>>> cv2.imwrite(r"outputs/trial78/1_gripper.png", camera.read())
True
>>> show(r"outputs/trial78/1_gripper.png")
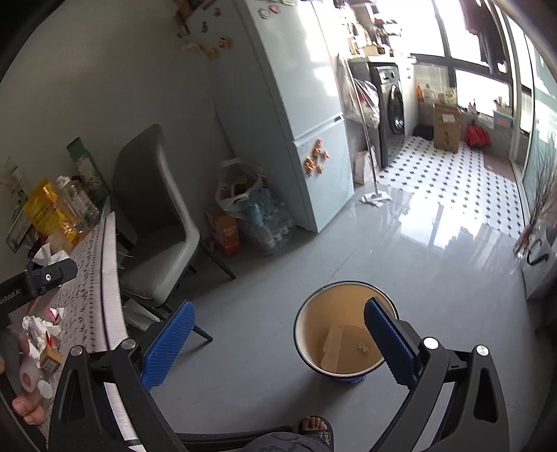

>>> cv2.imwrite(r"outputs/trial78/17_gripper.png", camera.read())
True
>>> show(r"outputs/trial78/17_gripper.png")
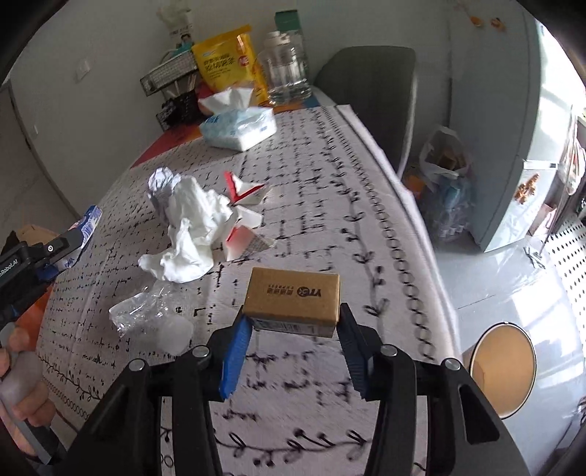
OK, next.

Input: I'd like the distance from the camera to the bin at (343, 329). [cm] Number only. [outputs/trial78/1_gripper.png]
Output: 63.5
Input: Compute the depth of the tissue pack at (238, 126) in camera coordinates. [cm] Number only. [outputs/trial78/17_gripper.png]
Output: 33.2
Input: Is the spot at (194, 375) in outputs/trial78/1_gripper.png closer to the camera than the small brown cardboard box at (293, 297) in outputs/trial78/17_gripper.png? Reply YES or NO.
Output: NO
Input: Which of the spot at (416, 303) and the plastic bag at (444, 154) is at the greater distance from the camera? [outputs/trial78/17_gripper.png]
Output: plastic bag at (444, 154)
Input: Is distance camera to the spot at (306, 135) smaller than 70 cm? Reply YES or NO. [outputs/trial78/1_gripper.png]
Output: NO
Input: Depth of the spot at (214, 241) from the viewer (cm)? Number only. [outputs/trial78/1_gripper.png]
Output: 135.5
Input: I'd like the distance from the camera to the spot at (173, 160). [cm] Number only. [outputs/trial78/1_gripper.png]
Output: 103.1
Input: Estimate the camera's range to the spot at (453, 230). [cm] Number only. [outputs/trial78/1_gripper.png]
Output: 94.6
